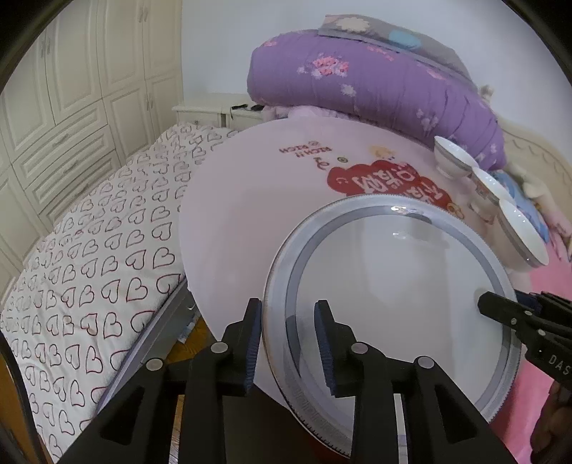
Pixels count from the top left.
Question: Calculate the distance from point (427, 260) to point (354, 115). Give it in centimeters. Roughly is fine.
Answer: 65

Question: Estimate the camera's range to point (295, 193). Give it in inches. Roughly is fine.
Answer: 10

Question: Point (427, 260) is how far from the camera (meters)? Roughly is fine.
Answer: 0.18

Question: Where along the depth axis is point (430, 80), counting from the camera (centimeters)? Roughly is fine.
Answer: 46

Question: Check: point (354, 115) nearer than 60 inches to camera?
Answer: Yes

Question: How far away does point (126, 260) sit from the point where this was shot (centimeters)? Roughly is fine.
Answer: 62

